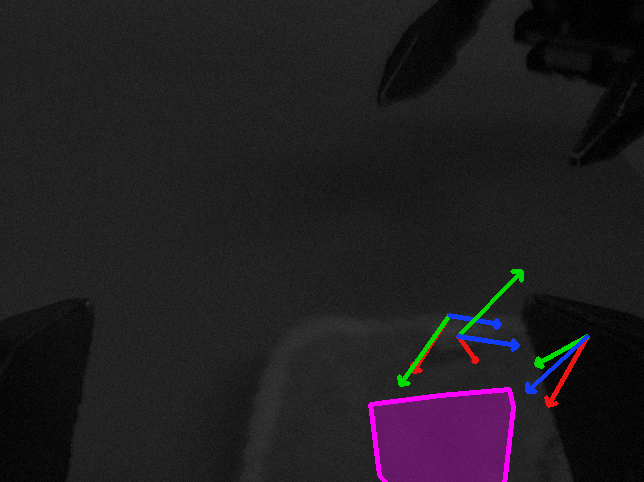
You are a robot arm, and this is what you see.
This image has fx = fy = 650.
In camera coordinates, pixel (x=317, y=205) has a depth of 351 millimetres.
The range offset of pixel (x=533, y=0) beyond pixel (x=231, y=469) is 69 millimetres.
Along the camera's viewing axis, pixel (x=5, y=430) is 64 millimetres out.
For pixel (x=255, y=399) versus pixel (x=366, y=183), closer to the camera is pixel (x=255, y=399).
